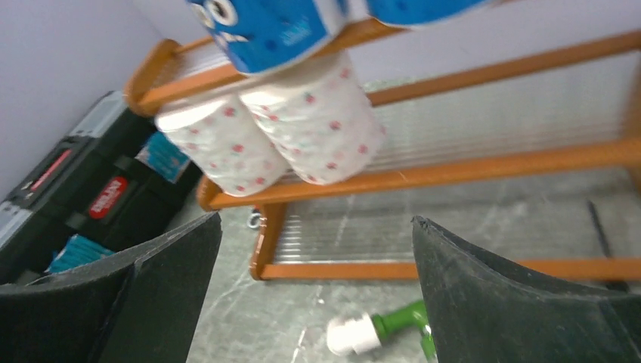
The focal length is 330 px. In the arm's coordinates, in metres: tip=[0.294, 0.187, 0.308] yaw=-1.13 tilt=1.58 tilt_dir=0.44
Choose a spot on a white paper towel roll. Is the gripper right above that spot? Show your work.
White paper towel roll: at (310, 107)
Spot straight below the gripper: (433, 360)
Offset right in the image ≈ -0.025 m
Offset up in the image ≈ 0.140 m
Image right, in the arm's axes = (cos(yaw), sin(yaw)) = (cos(-1.13), sin(-1.13)) = (0.427, -0.904)
Image up, in the arm's axes = (-sin(yaw), cos(yaw)) = (0.904, 0.427)
Move = offset right * image right + offset up * image up = -0.025 * (0.427, -0.904) + 0.140 * (0.904, 0.427) = (0.116, 0.082) m
Goal = tip + move = (0.294, 0.187) + (0.116, 0.082) = (0.410, 0.269) m
Distance to move = sqrt(0.116^2 + 0.082^2) = 0.142 m
Lined up (within 0.02 m)? 0.142 >= 0.02, so no
